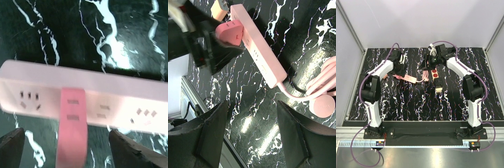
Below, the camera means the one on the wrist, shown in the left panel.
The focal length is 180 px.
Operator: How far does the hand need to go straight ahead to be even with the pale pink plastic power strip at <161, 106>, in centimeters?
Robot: 1.2 centimeters more.
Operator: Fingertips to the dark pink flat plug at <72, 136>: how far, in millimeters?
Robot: approx 48 millimeters
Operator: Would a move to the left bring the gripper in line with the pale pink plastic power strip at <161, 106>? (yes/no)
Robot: no
